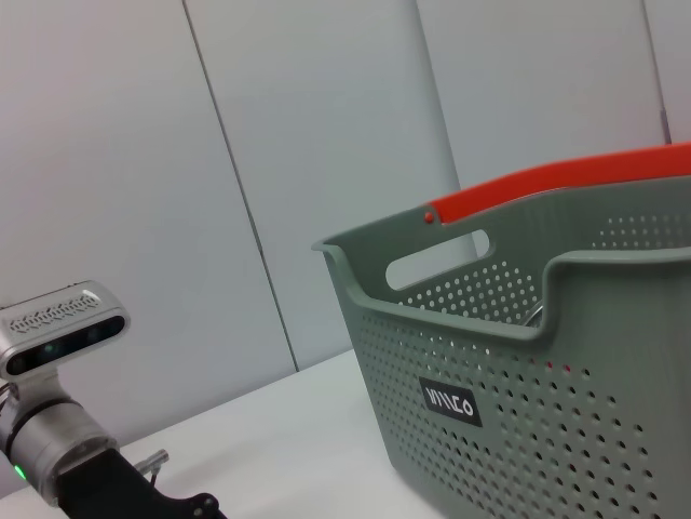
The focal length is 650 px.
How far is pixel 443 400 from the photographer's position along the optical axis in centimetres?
39.2

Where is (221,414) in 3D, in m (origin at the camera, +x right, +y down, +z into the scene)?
(-0.157, 0.185, 0.792)

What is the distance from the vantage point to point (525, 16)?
68.4 cm

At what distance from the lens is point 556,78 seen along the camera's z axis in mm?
666

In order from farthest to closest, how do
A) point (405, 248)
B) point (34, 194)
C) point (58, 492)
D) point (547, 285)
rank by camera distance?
point (34, 194) → point (405, 248) → point (58, 492) → point (547, 285)

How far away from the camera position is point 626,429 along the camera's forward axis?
10.67 inches

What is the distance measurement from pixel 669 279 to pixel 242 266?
26.20 inches

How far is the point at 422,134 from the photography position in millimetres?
908

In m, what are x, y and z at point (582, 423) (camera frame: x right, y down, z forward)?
(0.102, 0.071, 0.291)

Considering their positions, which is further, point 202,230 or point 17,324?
point 202,230

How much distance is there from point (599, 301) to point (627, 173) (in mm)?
311

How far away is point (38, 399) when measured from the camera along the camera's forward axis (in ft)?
1.560

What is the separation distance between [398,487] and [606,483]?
253 mm

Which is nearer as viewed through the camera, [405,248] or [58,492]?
[58,492]

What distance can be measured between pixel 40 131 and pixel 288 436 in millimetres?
442

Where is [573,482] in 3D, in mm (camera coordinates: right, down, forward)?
(104, 104, 309)

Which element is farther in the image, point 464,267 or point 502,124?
point 502,124

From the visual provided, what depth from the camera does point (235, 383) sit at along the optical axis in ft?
2.810

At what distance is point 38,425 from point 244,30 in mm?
539

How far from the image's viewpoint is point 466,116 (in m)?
0.838

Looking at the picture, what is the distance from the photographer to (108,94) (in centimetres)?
76.9

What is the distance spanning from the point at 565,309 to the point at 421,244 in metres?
0.302

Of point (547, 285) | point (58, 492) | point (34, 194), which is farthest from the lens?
point (34, 194)
